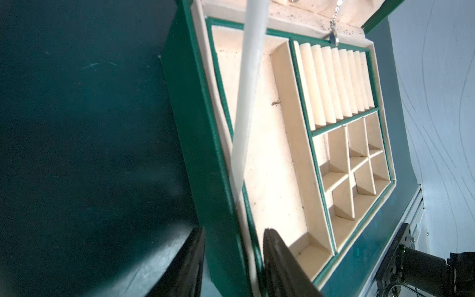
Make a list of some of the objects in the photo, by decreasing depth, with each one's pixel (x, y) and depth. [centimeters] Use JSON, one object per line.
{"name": "white plastic strip", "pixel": [304, 49], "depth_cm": 12.4}
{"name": "green jewelry box", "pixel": [317, 173], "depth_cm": 11.4}

